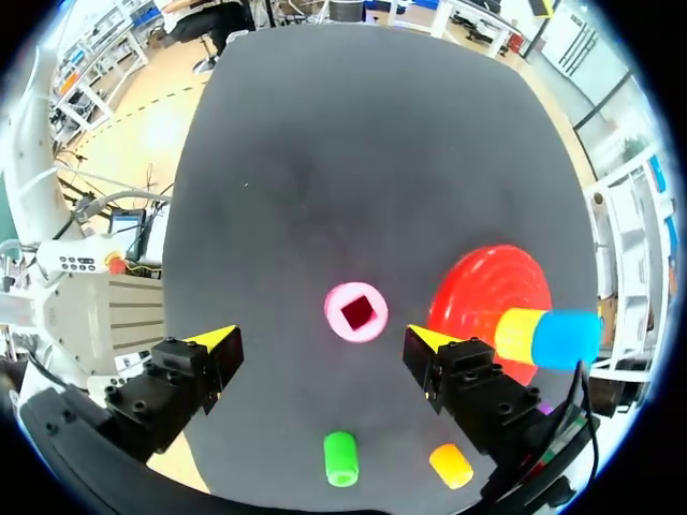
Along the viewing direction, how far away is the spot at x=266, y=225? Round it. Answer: Close to 19 centimeters.
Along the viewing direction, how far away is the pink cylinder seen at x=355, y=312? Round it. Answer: Close to 12 centimeters.
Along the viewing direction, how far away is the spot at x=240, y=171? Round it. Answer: Close to 20 centimeters.
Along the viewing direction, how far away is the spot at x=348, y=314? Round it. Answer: Close to 12 centimeters.
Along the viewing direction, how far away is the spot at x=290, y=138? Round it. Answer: Close to 20 centimeters.
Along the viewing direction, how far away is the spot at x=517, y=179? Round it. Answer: Close to 20 centimeters.
